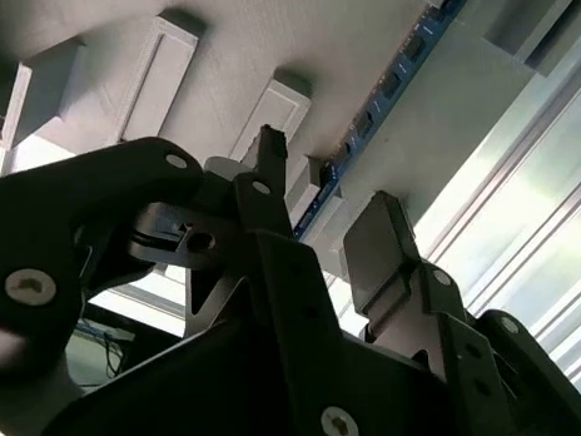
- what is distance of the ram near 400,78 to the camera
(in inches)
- 7.1 inches
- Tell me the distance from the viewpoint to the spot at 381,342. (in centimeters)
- 12.2 centimeters
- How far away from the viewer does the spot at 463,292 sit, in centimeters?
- 25.7 centimeters
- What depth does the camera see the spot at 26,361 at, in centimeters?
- 6.5 centimeters
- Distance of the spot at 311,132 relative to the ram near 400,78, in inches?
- 1.7 inches
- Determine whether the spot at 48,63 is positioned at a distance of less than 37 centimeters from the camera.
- Yes
